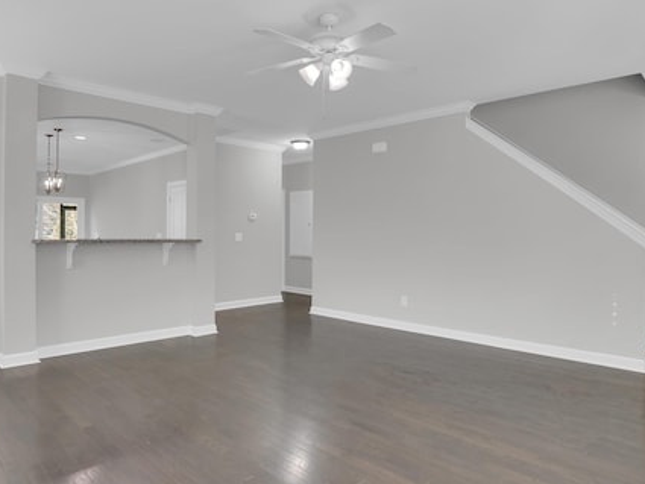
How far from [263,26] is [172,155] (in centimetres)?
511

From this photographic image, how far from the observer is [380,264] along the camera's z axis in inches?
237

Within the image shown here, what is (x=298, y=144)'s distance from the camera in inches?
287

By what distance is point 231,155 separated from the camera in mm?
7336

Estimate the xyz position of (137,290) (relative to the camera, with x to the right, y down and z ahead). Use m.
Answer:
(-2.14, 0.56, 5.12)

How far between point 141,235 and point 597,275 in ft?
24.9

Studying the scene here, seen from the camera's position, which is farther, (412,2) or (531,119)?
(531,119)

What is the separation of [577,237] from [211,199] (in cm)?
410

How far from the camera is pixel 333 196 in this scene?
6.59 metres

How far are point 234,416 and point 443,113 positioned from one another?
413cm

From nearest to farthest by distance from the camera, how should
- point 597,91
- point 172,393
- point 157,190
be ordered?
1. point 172,393
2. point 597,91
3. point 157,190

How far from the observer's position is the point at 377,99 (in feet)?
16.6

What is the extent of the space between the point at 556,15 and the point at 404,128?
2725 mm

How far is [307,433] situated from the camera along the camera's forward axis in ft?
9.27

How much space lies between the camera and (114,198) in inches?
379

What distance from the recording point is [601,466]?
2.45 m

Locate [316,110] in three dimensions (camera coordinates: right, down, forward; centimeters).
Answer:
(-8, -163, 545)

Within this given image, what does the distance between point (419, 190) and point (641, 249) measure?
2.39 metres

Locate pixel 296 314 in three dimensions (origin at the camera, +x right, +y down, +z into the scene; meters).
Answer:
(-0.40, 1.10, 6.75)

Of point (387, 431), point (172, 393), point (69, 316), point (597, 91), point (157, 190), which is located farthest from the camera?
point (157, 190)

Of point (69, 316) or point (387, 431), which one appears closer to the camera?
point (387, 431)

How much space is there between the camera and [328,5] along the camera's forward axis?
292cm

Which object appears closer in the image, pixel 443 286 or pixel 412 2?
pixel 412 2
